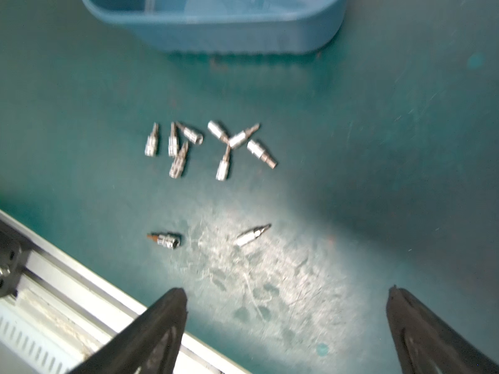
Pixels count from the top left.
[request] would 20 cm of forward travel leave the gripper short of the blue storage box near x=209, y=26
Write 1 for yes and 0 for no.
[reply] 0
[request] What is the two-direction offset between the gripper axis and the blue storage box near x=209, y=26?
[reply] 6.6 cm to the left / 12.0 cm up
